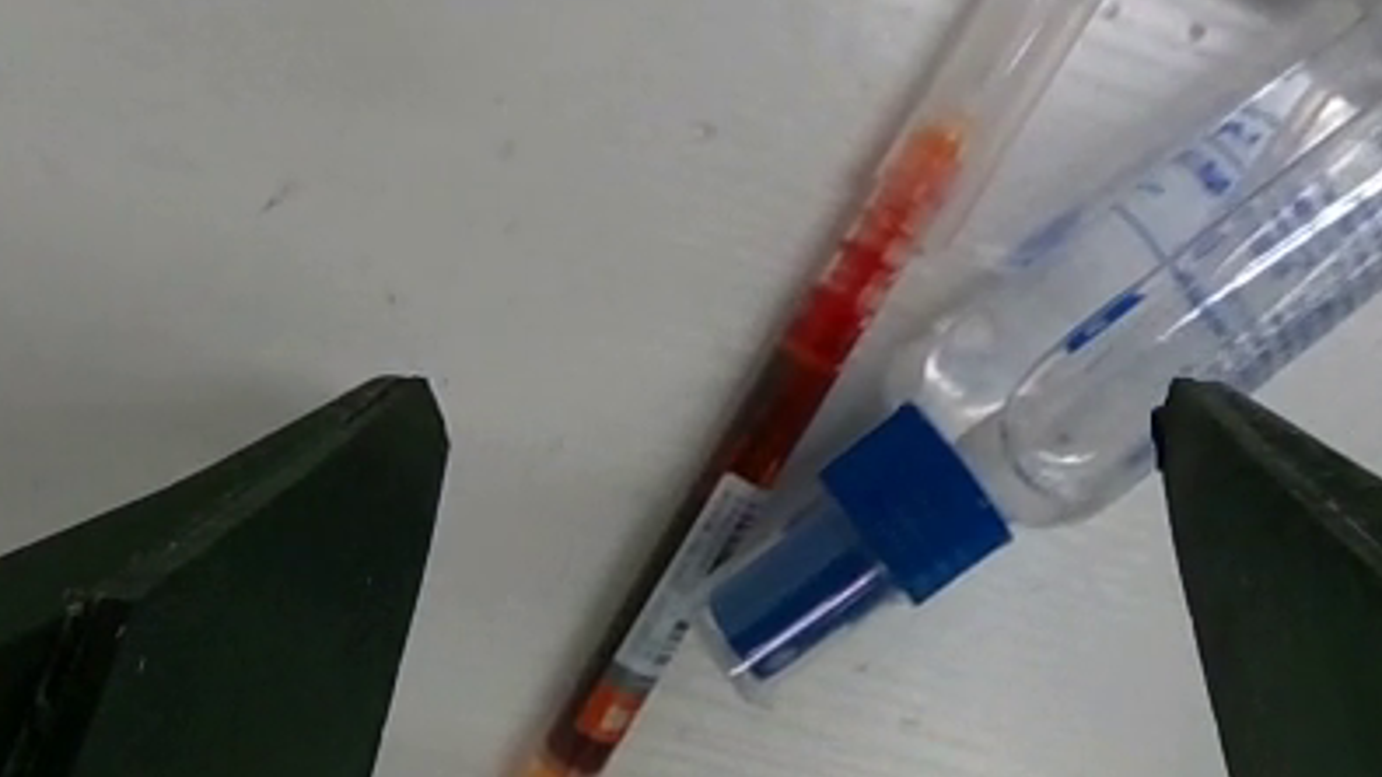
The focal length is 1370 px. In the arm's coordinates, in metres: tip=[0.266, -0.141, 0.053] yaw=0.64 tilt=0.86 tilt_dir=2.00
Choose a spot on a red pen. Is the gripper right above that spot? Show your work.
Red pen: at (813, 348)
Spot straight below the gripper: (743, 359)
Offset right in the picture: about 0.009 m
Offset up in the picture: about 0.002 m
Picture right, in the arm's axes = (cos(yaw), sin(yaw)) = (cos(0.64), sin(0.64)) = (0.802, 0.597)
Picture up, in the arm's axes = (-sin(yaw), cos(yaw)) = (-0.597, 0.802)
Move = offset right * picture right + offset up * picture up = 0.009 * (0.802, 0.597) + 0.002 * (-0.597, 0.802) = (0.006, 0.007) m
Goal = tip + move = (0.266, -0.141) + (0.006, 0.007) = (0.272, -0.134) m
Length of the move = sqrt(0.006^2 + 0.007^2) = 0.009 m
Lined up (within 0.02 m)? 0.009 < 0.02, so yes
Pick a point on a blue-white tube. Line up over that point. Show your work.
Blue-white tube: at (1229, 278)
Spot straight below the gripper: (743, 359)
Offset right in the picture: about 0.065 m
Offset up in the picture: about 0.010 m
Picture right, in the arm's axes = (cos(yaw), sin(yaw)) = (cos(0.64), sin(0.64)) = (0.802, 0.597)
Picture up, in the arm's axes = (-sin(yaw), cos(yaw)) = (-0.597, 0.802)
Move = offset right * picture right + offset up * picture up = 0.065 * (0.802, 0.597) + 0.010 * (-0.597, 0.802) = (0.046, 0.047) m
Goal = tip + move = (0.266, -0.141) + (0.046, 0.047) = (0.312, -0.094) m
Length of the move = sqrt(0.046^2 + 0.047^2) = 0.066 m
Lined up to begin with (within 0.02 m)? 0.066 >= 0.02, so no
